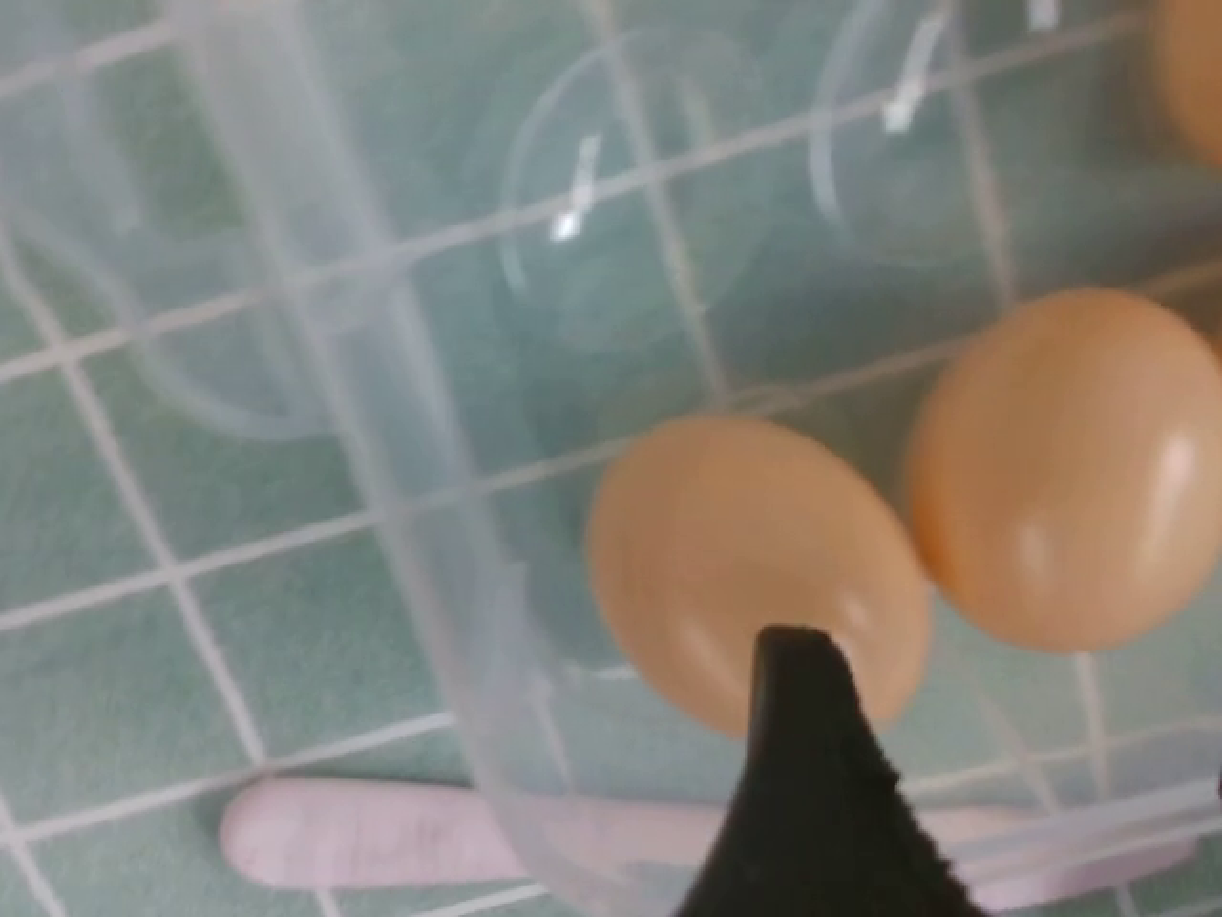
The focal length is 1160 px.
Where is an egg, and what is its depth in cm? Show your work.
Location: (1066, 444)
Edge pixels: (1063, 293), (1063, 650)
Span in pixels = 650 - 293 = 357 px
Physical span ~ 4.9 cm
Distance = focal length * physical span / span in pixels = 1160 * 4.9 / 357 = 15.9 cm
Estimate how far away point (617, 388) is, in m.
0.189
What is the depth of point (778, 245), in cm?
18.2
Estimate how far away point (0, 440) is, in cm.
19.6
